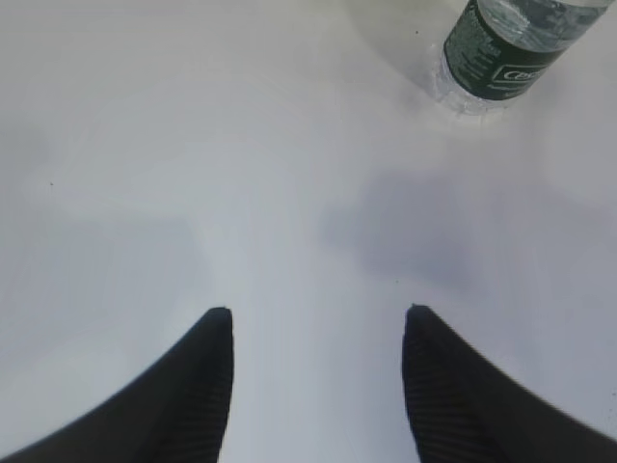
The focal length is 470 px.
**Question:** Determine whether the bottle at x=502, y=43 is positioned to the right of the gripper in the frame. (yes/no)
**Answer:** Yes

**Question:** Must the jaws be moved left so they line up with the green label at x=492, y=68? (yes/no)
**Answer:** No

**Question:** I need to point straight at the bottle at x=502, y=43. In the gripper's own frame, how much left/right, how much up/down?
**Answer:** 3.8 inches to the right, 2.6 inches up

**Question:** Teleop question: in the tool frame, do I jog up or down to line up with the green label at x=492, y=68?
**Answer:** Up

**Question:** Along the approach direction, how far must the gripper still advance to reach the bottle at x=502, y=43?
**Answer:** 6.4 inches

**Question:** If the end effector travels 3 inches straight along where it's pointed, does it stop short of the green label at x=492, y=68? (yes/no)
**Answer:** Yes

